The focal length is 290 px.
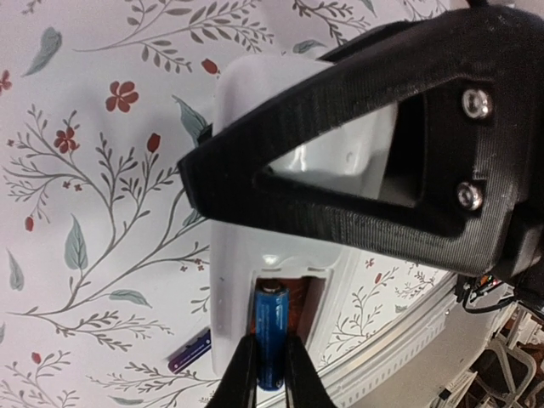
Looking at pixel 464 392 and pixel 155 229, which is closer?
pixel 155 229

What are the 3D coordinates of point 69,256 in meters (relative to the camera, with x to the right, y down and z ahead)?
(-0.111, 0.031, 0.132)

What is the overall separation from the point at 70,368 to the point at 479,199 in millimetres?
238

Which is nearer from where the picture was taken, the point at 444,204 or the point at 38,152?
the point at 444,204

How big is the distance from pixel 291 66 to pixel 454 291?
420 mm

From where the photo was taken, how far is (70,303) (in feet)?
0.452

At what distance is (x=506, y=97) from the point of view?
4.2 centimetres

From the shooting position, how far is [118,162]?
5.24 inches

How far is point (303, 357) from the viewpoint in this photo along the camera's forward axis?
7.6cm

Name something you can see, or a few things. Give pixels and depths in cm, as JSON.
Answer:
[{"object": "white remote control", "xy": [242, 255], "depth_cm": 7.7}, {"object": "bright blue battery", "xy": [272, 327], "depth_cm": 8.4}]

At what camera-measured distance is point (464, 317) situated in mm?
408

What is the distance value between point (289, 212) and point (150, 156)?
0.104m

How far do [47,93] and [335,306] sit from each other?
0.524 feet

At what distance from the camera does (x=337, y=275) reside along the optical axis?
0.085 m

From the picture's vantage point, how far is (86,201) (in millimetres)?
130

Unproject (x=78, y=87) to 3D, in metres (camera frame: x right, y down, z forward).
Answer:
(-0.094, -0.055, 0.114)

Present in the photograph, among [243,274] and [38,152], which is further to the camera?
[38,152]

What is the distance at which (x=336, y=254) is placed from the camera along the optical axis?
0.080 m
